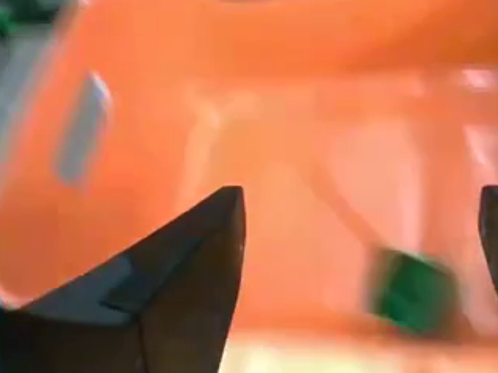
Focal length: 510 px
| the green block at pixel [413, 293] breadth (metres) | 0.039 |
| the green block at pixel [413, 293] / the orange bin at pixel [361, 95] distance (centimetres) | 12.5 |
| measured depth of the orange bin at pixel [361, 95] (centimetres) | 32.3 |
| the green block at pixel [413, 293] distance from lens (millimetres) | 254 |
